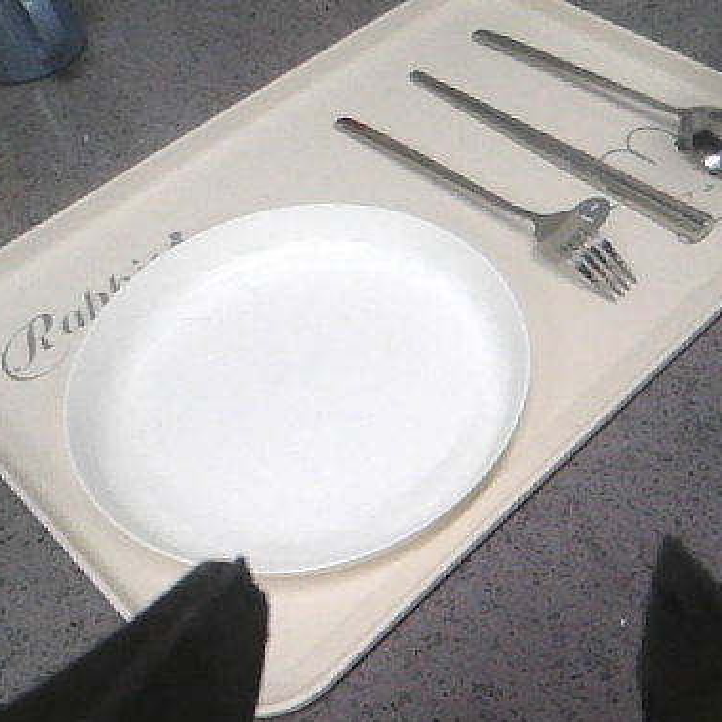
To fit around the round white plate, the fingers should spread 181 mm.
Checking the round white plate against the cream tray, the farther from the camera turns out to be the round white plate.
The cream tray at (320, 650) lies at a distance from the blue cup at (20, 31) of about 388 mm.
